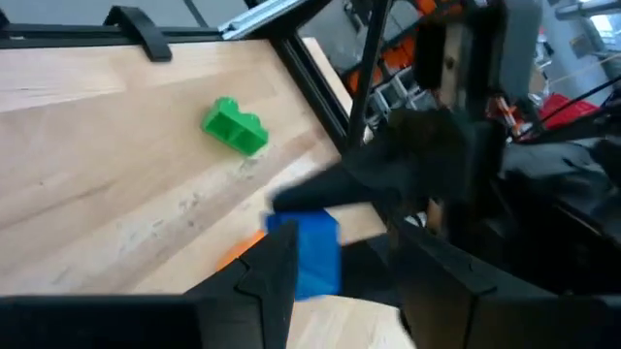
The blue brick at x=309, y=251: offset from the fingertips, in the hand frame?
1.2 cm to the left, 1.1 cm down, 0.4 cm forward.

